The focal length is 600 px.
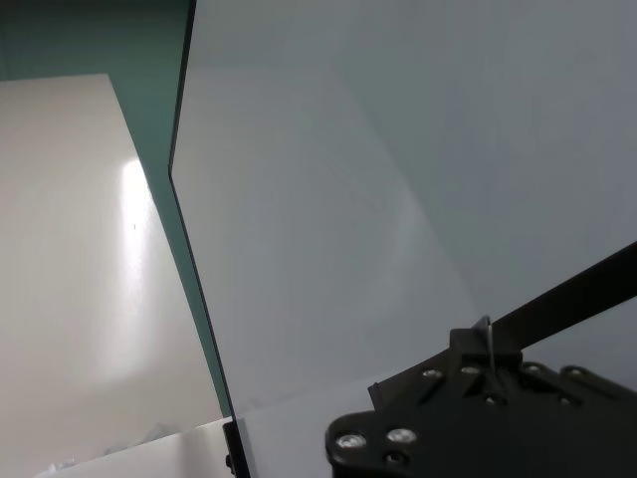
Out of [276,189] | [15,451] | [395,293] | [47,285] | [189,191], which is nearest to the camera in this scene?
[395,293]

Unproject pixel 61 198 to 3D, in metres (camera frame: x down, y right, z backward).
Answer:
(-0.117, -0.638, -1.457)

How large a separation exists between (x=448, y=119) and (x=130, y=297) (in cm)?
117.7

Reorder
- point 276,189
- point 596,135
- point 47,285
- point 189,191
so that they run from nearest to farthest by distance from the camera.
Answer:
point 596,135, point 276,189, point 189,191, point 47,285

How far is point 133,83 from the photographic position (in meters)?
1.851

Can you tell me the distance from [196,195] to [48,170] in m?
0.877

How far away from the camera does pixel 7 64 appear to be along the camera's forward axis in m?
1.729

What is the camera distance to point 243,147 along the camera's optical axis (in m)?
0.575

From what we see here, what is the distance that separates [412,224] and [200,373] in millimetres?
1033

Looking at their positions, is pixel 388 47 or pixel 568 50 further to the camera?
pixel 388 47

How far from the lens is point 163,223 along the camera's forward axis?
4.890 ft

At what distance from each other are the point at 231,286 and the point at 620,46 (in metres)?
0.574

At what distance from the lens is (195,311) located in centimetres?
139.4

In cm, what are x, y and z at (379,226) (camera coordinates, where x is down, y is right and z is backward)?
(-1.2, 3.1, -35.7)

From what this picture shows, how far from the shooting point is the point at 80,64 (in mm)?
1818

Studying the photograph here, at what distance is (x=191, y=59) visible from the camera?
2.281 feet

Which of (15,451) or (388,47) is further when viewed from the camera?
(15,451)

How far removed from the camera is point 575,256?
0.228 meters

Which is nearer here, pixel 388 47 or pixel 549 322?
pixel 549 322

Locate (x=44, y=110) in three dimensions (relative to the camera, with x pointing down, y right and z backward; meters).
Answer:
(-0.367, -0.757, -1.626)

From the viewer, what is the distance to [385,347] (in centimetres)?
37.8

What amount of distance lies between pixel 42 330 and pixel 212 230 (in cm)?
67.9

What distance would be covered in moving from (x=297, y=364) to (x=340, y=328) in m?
0.121
